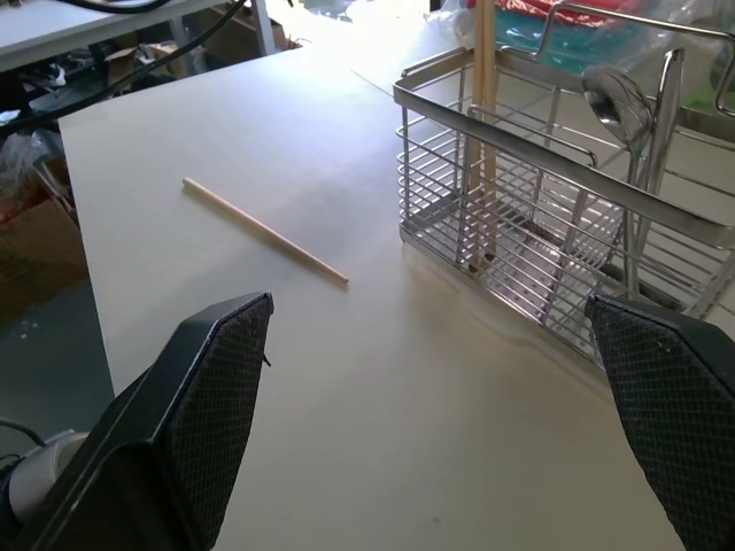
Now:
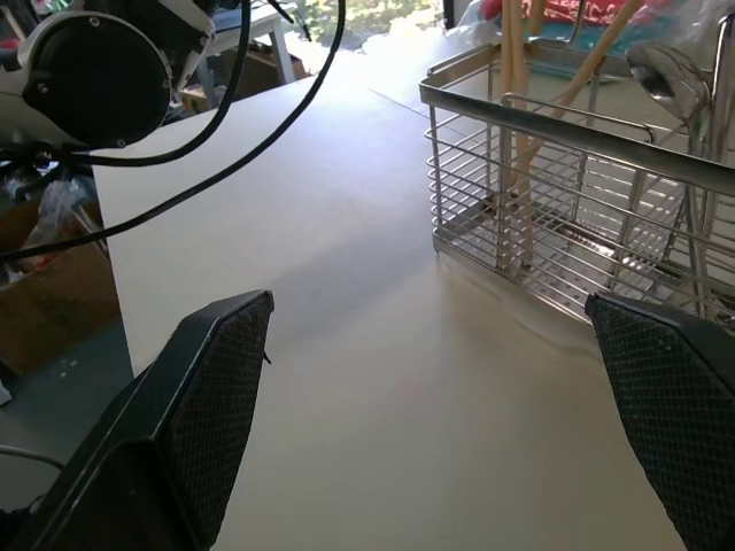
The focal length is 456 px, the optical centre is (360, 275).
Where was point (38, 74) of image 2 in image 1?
moved
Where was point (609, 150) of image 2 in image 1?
[559, 169]
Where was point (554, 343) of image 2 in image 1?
[502, 335]
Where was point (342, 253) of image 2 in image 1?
[313, 236]
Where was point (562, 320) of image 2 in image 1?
[511, 315]
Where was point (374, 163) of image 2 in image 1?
[349, 147]
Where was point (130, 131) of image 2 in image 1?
moved
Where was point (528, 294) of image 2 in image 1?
[483, 289]
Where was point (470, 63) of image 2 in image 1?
[443, 65]
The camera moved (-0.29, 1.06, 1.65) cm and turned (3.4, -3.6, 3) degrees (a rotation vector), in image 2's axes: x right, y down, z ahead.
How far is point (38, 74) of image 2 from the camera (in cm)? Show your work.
Match in image 1: it moved, so can't triangulate
Estimated depth ≈ 21.2 cm
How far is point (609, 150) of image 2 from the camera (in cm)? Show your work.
Match in image 1: (559, 169)
Lens distortion: small
Without the rotation = (559, 169) rotated by (-3.4, 3.6, -3) degrees = (586, 183)
Parallax in y = 183 − 150 = 33 px
Pixels from centre = 183 − 275 = -92 px
Depth = (focal length × move down − pixels from centre × move ahead) / parallax = (456 × 1.06 − (-92) × 1.65) / 33 = (483.36 − (-151.8)) / 33 = 635.16 / 33 = 19.2 cm
